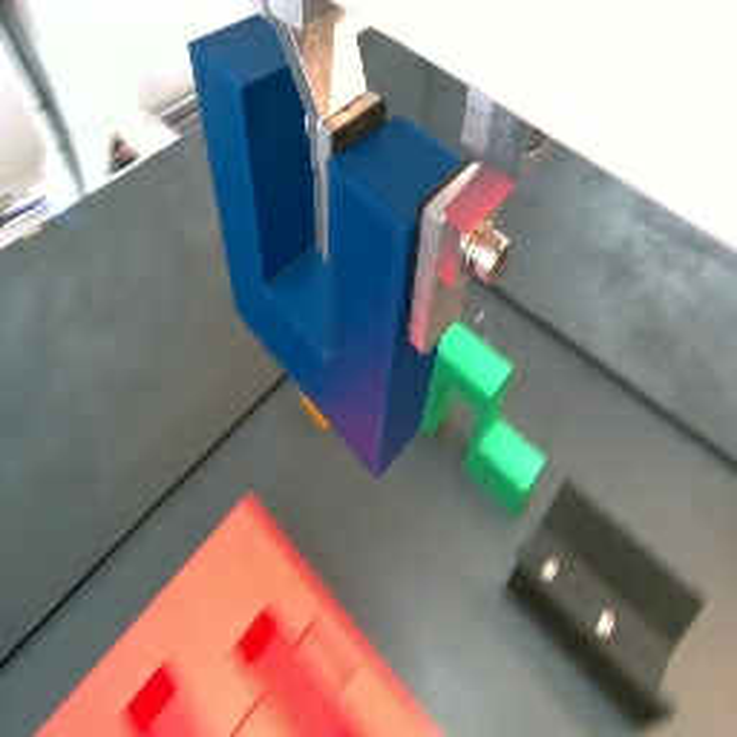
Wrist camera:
depth at the green stepped block @ x=487, y=410 = 37.8 cm
lens-to-point x=444, y=194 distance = 12.2 cm
point x=122, y=654 distance from the board @ x=249, y=649 = 8.8 cm
the dark fixture @ x=608, y=600 z-depth = 37.8 cm
the board @ x=249, y=649 distance from viewpoint = 34.0 cm
distance from point x=467, y=482 to point x=349, y=116 = 34.9 cm
